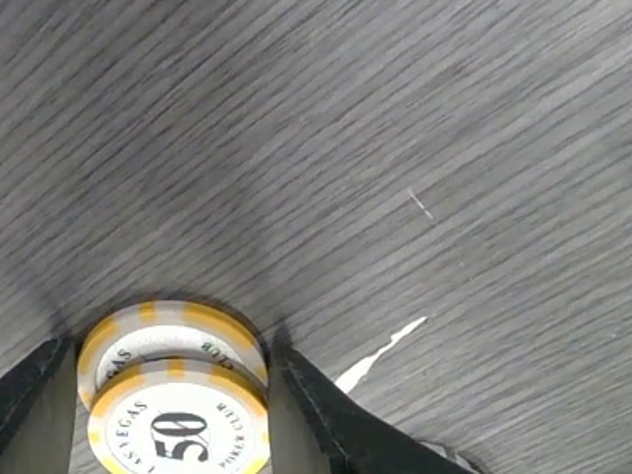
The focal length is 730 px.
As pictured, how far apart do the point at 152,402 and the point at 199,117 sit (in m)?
0.06

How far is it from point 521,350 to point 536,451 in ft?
0.10

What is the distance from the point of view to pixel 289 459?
0.385 feet

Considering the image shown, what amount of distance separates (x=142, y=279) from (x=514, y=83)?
72 mm

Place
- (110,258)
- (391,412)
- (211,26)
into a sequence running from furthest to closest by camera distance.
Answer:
(391,412)
(110,258)
(211,26)

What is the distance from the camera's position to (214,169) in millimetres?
125

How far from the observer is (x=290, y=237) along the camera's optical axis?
13.4 cm

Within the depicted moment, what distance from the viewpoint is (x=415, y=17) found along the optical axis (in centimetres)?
11.5

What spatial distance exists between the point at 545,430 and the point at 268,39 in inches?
4.22

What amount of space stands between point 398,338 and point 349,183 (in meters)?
0.04

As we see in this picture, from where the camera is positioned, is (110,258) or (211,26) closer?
(211,26)

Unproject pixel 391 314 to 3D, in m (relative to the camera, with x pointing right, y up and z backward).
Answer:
(0.014, -0.015, -0.146)

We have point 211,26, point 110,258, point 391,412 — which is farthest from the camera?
point 391,412

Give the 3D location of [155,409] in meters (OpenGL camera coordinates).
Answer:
(-0.032, -0.034, -0.141)

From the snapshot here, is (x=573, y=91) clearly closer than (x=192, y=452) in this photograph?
Yes

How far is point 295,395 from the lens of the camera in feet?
0.37

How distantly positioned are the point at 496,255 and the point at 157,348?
0.07 meters

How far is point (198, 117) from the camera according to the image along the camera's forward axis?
0.12m

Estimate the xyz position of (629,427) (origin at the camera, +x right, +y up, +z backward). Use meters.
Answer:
(0.067, -0.042, -0.170)

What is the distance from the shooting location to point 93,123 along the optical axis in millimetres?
117

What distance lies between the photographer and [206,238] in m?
0.13

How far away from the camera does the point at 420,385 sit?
0.16 metres

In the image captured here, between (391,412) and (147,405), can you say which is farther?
(391,412)
